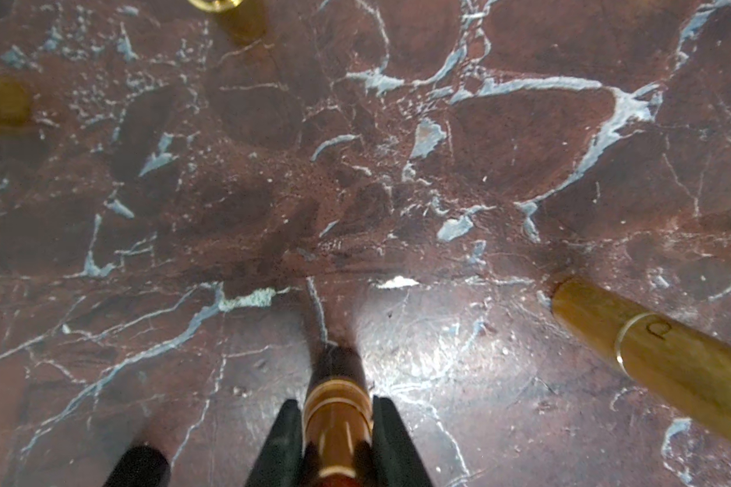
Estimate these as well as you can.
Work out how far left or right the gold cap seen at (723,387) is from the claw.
Right by 3.3 in.
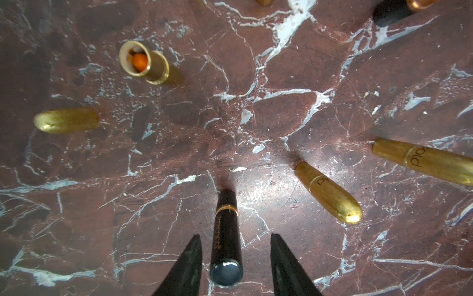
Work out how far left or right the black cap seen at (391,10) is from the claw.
Right by 4.8 in.
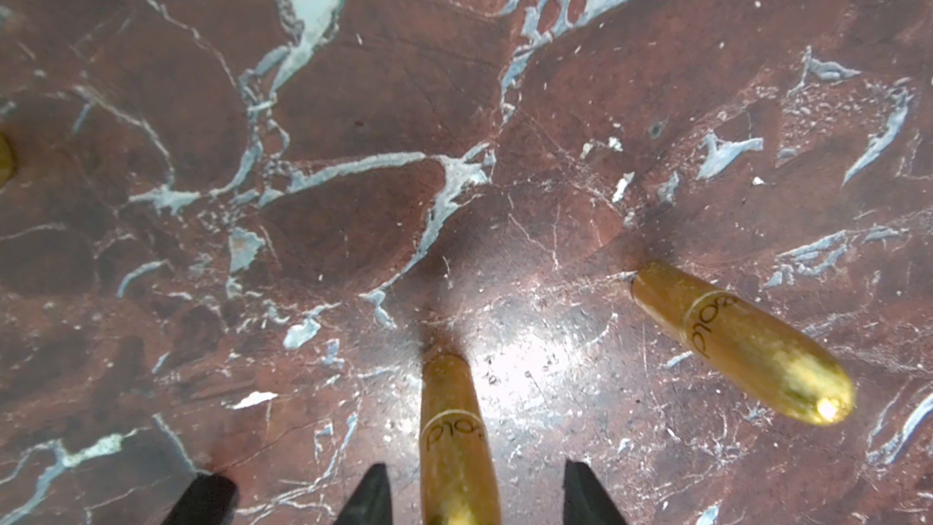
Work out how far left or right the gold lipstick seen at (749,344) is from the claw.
Right by 2.6 in.
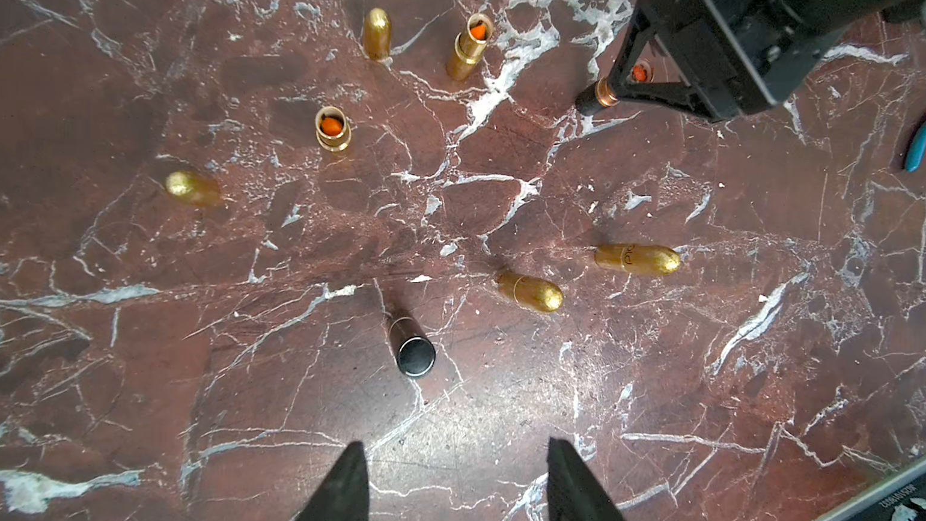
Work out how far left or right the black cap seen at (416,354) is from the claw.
Left by 0.8 in.
